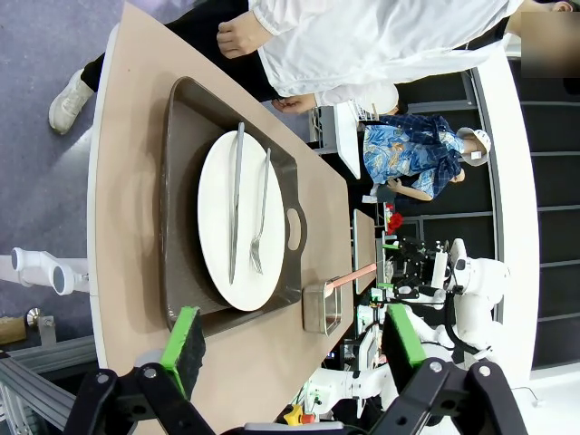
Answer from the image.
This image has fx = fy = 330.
Distance of the point at <468, 205> from the lens in centimeters? Use a full sentence.
Answer:
From where the picture was taken, the point at <468, 205> is about 417 cm away.
Range to the point at <335, 267> in centimeters? Use a full sentence.
Answer:
The z-distance from the camera to the point at <335, 267> is 107 cm.
Distance between the point at <474, 108> and the point at <513, 101> please
(Unit: centimeters) Use a full sentence.
Answer:
The point at <474, 108> and the point at <513, 101> sit about 64 cm from each other.
Is the distance from the camera to the point at <532, 252> greater than the distance to the point at <152, 39>? True or false?
Answer:
True.
Of the point at <102, 266> and the point at <474, 108>, which has the smaller depth? Use a full sentence.
Answer:
When the point at <102, 266> and the point at <474, 108> are compared by distance to the camera, the closer is the point at <102, 266>.
